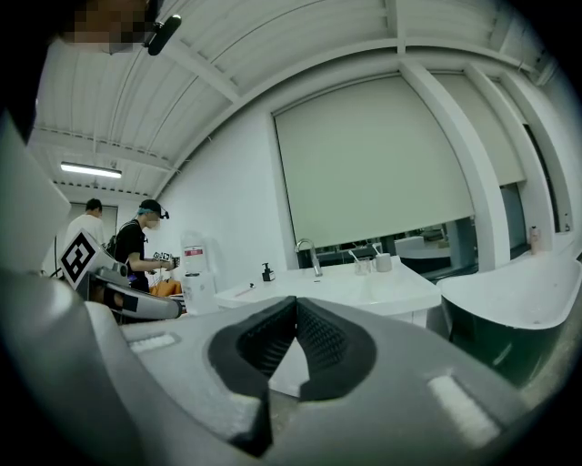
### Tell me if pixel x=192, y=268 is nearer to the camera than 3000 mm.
Yes.

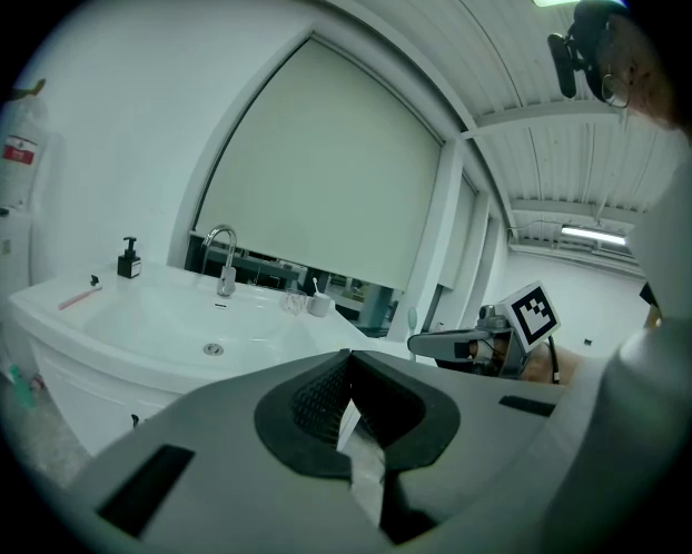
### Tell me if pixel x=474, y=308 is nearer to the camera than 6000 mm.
Yes.

